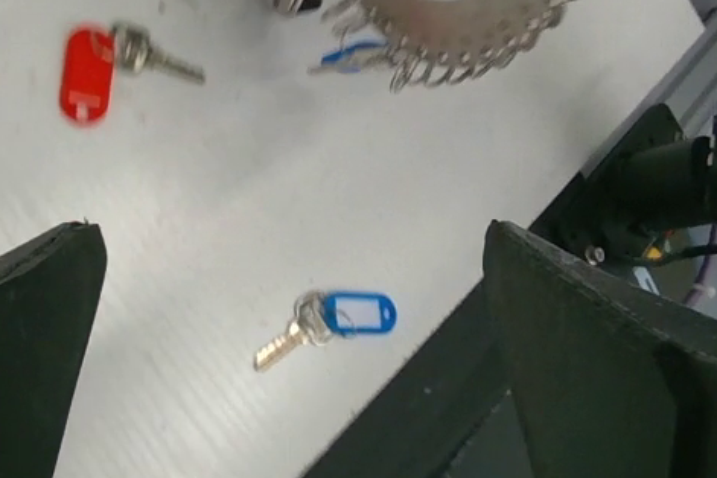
Operator: Tap the red tag near x=87, y=55 on its side farthest from the blue tag near x=356, y=312. Does it scoot right or left as the camera sees it?
Robot: Right.
Operator: Treating the image as a 2D array with row 0 at the bottom, is the blue tag near x=356, y=312 in a higher-numbered row than the red tag near x=87, y=55?
Robot: No.
Operator: If the camera turned toward the red tag near x=87, y=55 and badly overshot, from which edge of the view would the red tag near x=87, y=55 leave, right or left?
Robot: Right.
